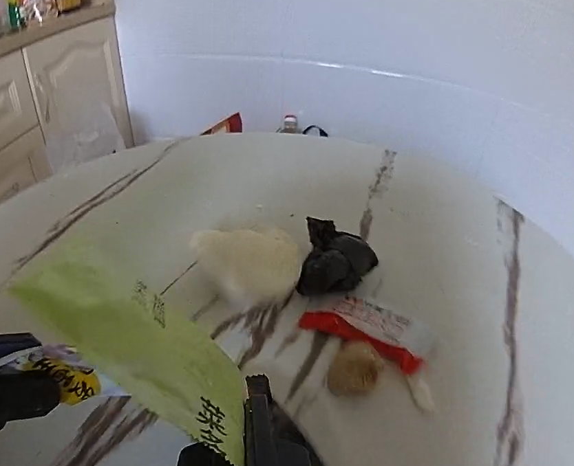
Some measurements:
Which is the closer of the two, the surface at 292,402 or the surface at 35,13? -> the surface at 292,402
Which is the closer of the two, the surface at 412,147 or the surface at 401,376? -> the surface at 401,376
Is the gap between the camera and the surface at 259,212 smaller than 0.2 metres? Yes or no? -> no
